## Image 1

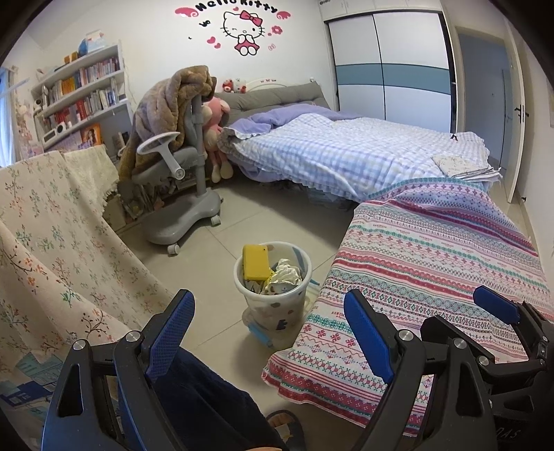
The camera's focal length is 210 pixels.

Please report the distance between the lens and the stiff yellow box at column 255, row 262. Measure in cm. About 52.1 centimetres from the camera.
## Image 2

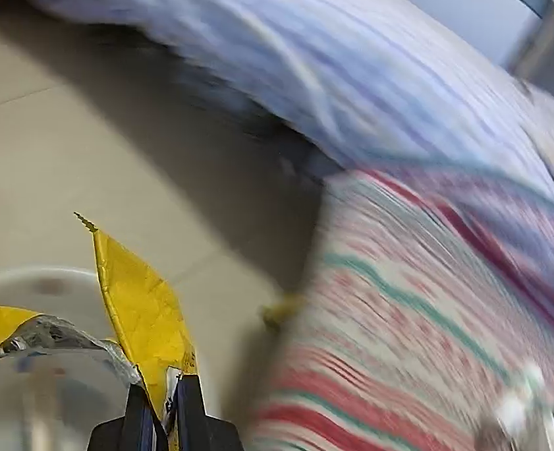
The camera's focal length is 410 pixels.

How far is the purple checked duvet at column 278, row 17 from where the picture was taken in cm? 58.7 centimetres or so.
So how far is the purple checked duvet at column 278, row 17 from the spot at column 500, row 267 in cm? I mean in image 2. About 47.5 centimetres.
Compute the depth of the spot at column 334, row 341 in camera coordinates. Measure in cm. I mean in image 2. I'd estimate 29.0 centimetres.
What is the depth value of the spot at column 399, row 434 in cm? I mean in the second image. Approximately 25.4 centimetres.
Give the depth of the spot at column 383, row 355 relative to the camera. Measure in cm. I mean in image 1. Somewhere near 6.3 centimetres.
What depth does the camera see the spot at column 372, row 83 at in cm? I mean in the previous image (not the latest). The camera is 207.6 centimetres from the spot at column 372, row 83.
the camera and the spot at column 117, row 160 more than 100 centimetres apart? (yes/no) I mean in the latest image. no
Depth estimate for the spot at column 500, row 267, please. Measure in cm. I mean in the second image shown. Roughly 45.9 centimetres from the viewpoint.
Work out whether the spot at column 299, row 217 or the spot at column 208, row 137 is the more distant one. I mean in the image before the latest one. The spot at column 208, row 137.
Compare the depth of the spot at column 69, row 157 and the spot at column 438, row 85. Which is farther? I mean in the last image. The spot at column 69, row 157.
